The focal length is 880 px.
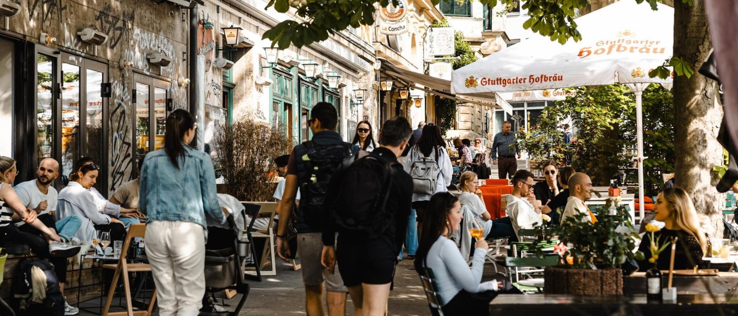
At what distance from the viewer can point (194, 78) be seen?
14.7 m

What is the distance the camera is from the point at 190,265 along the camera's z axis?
19.4ft

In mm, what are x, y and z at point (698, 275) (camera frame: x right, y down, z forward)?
(2155, 769, 5727)

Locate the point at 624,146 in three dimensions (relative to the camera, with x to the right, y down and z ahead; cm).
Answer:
(452, -20, 1548)

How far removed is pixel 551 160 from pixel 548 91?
3.49 meters

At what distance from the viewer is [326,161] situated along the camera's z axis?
227 inches

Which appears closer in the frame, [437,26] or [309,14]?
[309,14]

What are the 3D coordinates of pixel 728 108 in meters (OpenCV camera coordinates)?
(0.70, -0.09, 1.69)

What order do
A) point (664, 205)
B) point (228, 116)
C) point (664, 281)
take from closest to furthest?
point (664, 281)
point (664, 205)
point (228, 116)

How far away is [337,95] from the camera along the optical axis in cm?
2581

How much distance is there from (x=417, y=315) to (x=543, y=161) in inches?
409

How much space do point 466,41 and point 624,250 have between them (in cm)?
4763

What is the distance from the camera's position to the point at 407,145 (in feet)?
36.2

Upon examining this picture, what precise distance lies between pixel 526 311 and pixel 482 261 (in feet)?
4.72

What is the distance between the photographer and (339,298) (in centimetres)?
569

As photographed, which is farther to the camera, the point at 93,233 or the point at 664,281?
the point at 93,233

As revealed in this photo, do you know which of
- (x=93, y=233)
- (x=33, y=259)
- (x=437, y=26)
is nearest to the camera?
(x=33, y=259)

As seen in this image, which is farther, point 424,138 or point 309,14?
point 424,138

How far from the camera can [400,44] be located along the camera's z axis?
1421 inches

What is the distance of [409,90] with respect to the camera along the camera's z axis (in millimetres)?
34594

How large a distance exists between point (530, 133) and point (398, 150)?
1315 centimetres

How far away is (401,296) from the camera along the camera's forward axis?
8891 mm

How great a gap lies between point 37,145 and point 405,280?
460 centimetres
